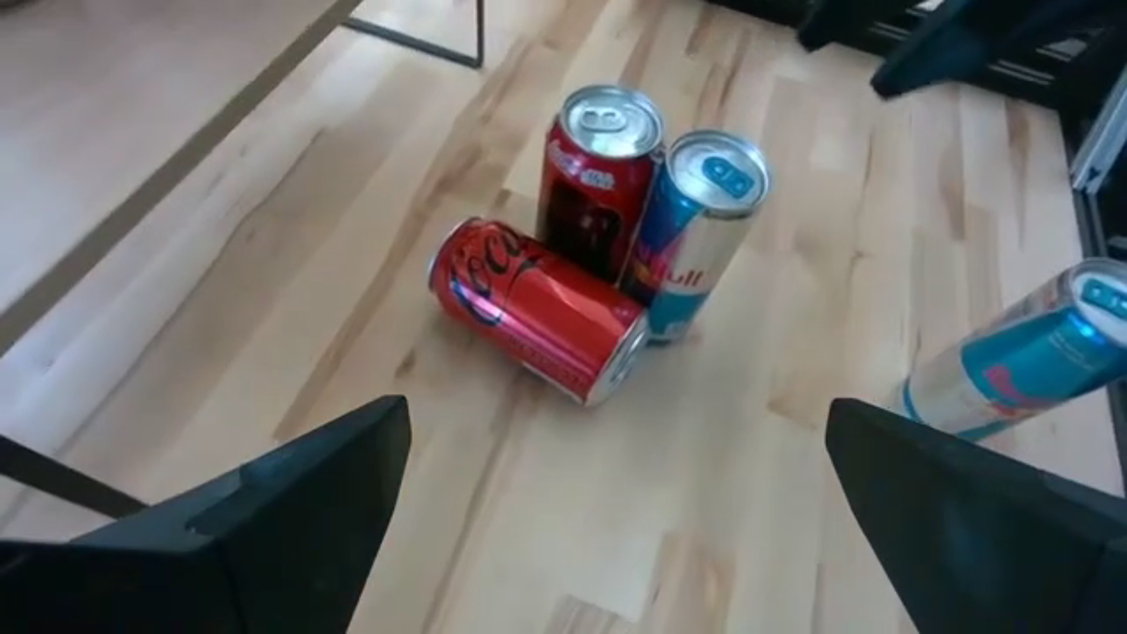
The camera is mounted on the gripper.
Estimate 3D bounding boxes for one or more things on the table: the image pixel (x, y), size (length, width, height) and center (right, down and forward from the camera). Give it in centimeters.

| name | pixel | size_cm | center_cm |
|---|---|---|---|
| blue energy drink can | [707, 192] | [5.3, 4.8, 13.4] | [6.3, -3.2, 32.2] |
| red soda can | [604, 143] | [6.7, 5.5, 12.3] | [1.5, -6.1, 33.8] |
| red soda can | [567, 326] | [12.3, 5.3, 6.6] | [-1.8, 0.3, 33.0] |

